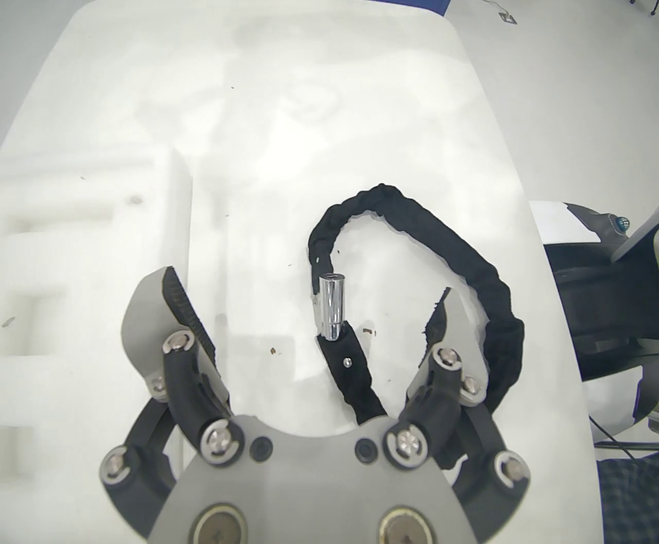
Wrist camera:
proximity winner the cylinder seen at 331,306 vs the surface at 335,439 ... The surface at 335,439
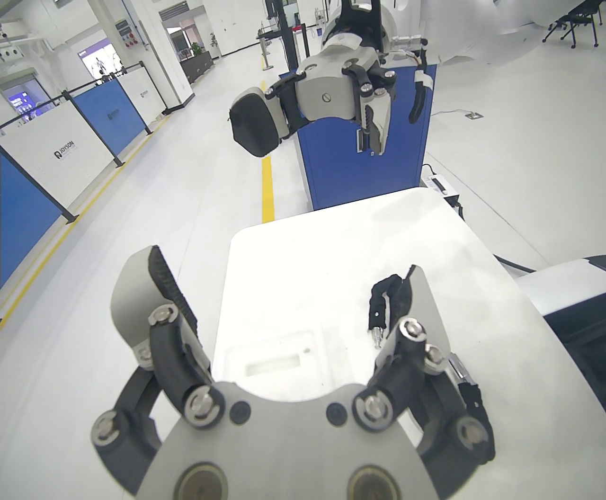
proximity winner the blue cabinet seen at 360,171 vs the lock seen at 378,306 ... The lock
